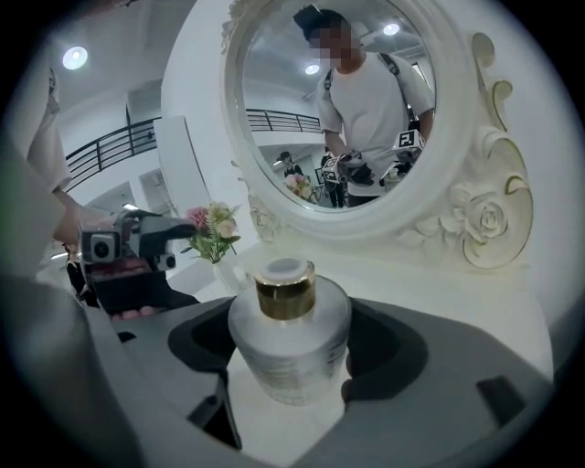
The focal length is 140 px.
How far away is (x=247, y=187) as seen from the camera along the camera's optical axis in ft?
1.510

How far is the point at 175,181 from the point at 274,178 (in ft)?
2.889

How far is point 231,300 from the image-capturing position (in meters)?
0.074

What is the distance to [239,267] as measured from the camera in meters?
0.432

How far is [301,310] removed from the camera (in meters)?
0.060

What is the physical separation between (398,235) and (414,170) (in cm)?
9.8

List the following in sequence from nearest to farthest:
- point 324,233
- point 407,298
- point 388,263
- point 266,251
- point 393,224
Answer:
point 407,298, point 393,224, point 388,263, point 324,233, point 266,251

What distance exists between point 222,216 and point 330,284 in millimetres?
308

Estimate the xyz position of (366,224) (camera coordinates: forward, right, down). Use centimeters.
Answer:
(20.4, 11.9, -1.3)

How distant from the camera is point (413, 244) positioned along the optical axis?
6.72 inches

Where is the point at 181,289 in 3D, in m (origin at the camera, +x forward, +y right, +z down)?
(0.815, -0.820, 0.421)

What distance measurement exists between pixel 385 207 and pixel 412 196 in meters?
0.041

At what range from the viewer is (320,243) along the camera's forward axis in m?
0.311

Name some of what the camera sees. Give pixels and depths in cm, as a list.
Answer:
- small frosted bottle [287, 314]: 5.9 cm

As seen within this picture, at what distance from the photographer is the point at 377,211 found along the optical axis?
0.186 metres

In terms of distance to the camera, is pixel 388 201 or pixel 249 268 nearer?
pixel 388 201

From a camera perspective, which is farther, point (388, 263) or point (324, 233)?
point (324, 233)

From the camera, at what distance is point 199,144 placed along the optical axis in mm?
671
